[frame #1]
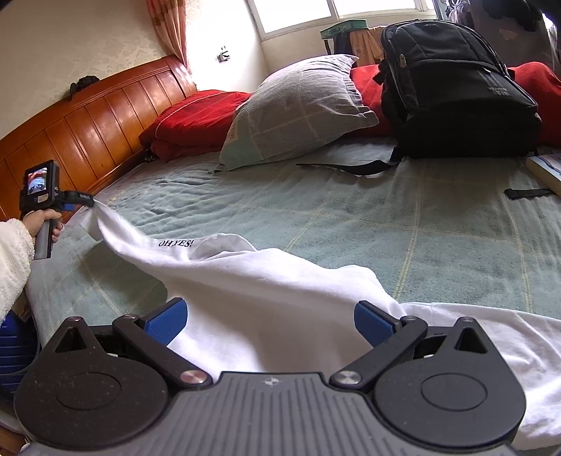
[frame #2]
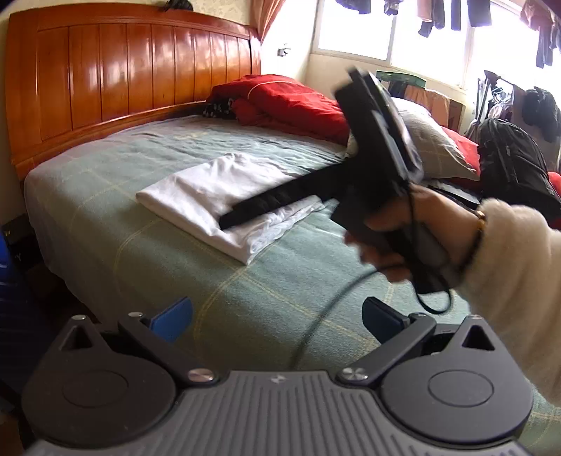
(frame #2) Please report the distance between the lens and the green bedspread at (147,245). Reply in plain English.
It's roughly 31.0 cm from the lens.
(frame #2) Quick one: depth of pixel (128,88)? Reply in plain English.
That's 75.2 cm.
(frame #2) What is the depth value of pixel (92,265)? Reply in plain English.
About 33.5 cm from the camera.
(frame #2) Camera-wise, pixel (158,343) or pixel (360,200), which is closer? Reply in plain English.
Pixel (158,343) is closer.
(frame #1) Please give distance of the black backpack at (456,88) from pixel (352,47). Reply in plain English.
Looks like 141.6 cm.
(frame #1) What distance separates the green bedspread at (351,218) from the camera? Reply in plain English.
The camera is 37.4 cm from the green bedspread at (351,218).
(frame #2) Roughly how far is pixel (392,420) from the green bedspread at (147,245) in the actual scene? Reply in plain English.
Around 33.1 cm, point to point.
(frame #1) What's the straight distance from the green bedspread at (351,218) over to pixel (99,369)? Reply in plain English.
roughly 36.7 cm
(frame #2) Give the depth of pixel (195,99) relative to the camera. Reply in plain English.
Roughly 109.6 cm.
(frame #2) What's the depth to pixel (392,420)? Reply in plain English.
4.5 cm, roughly.
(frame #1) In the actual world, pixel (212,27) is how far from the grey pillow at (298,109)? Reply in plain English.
About 184.8 cm apart.
